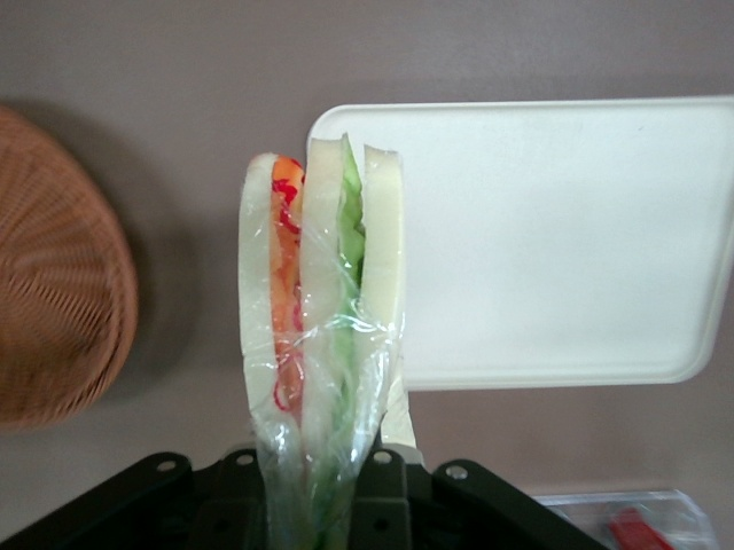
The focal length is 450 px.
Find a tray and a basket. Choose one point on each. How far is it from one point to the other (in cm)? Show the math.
Tray: pixel (551, 242), depth ≈ 40.2 cm
Basket: pixel (57, 276), depth ≈ 39.7 cm
Offset in the image plane ≈ 44.6 cm
Depth offset = 40.2 − 39.7 = 0.5 cm
Total distance = √(offset in the image plane² + depth offset²) = √(44.6² + 0.5²) = 44.6 cm
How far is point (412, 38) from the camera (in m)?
0.352
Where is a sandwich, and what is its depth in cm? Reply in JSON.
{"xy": [322, 332], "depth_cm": 12.1}
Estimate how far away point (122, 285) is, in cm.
35.7
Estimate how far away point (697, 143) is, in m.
0.375
